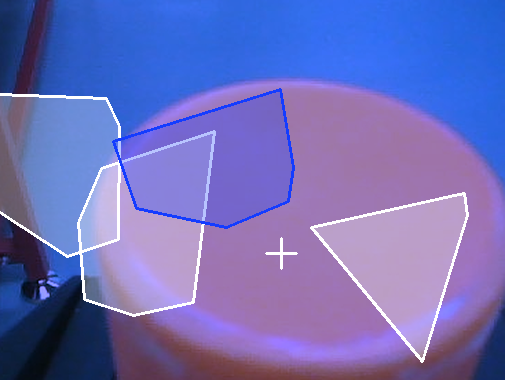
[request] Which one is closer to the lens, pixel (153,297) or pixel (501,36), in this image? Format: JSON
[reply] {"result": "pixel (153,297)"}
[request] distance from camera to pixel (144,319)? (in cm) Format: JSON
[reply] {"result_cm": 7.3}
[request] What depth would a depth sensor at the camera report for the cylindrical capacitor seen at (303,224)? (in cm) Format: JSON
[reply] {"result_cm": 7.9}
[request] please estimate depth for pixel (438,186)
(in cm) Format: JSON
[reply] {"result_cm": 8.2}
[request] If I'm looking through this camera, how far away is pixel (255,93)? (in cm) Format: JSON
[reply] {"result_cm": 9.7}
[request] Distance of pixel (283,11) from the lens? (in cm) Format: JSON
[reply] {"result_cm": 223.9}
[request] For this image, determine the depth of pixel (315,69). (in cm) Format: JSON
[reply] {"result_cm": 200.1}
